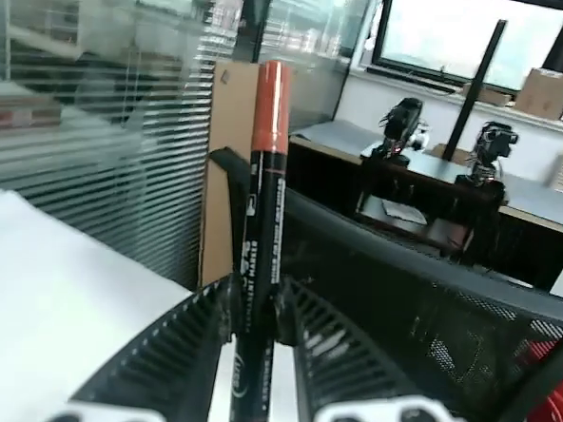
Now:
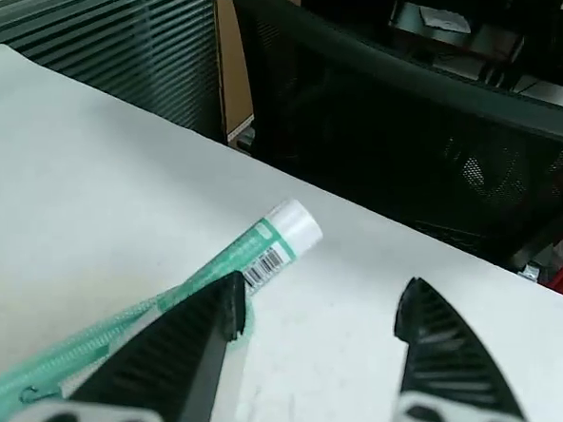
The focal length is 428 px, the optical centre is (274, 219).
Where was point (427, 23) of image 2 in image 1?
[389, 213]
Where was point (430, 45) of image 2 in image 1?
[392, 231]
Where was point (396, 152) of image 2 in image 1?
[367, 319]
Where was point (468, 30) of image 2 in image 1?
[424, 222]
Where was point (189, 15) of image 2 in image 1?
[181, 187]
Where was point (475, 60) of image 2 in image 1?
[433, 247]
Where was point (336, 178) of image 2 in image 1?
hidden
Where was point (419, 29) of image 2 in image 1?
[382, 218]
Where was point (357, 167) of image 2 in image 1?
hidden
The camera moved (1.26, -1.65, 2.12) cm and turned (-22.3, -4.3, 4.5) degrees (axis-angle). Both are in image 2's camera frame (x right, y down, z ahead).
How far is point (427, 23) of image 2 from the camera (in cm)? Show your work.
Same point in image 1: (389, 213)
Lens distortion: small
Corrected for the turn = (389, 213) rotated by (22.3, 4.3, -4.5) degrees = (429, 22)
Parallax in x = 429 - 427 = 2 px, too small to triangulate
Estimated depth: about 104.9 cm
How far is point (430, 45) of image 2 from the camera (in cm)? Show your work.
Same point in image 1: (392, 231)
Lens distortion: small
Corrected for the turn = (392, 231) rotated by (22.3, 4.3, -4.5) degrees = (432, 43)
Parallax in x = 432 - 430 = 2 px, too small to triangulate
Estimated depth: about 104.0 cm
